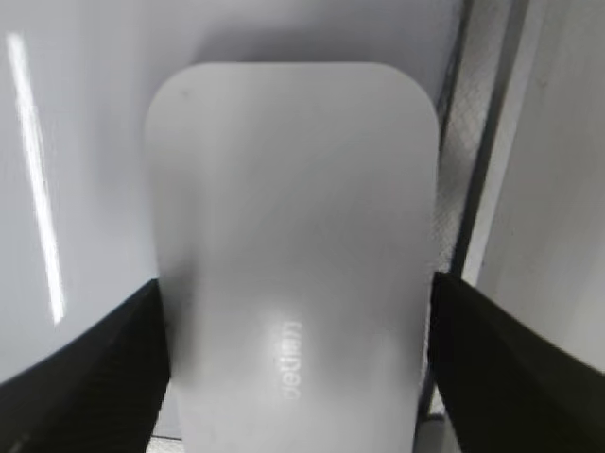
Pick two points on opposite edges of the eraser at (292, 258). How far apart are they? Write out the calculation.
Real span ≈ 6.2 cm
Edge pixels: (157, 258), (433, 258)
Apparent span = 433 - 157 = 276 px
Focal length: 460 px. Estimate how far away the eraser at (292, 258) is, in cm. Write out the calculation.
Depth = focal length · real span / apparent span = 460 · 6.2 / 276 = 10.3 cm
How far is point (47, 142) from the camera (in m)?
0.149
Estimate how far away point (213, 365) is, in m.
0.111
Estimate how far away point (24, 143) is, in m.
0.149
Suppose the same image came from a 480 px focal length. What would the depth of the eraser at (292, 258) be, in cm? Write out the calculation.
Depth = focal length · real span / apparent span = 480 · 6.2 / 276 = 10.8 cm
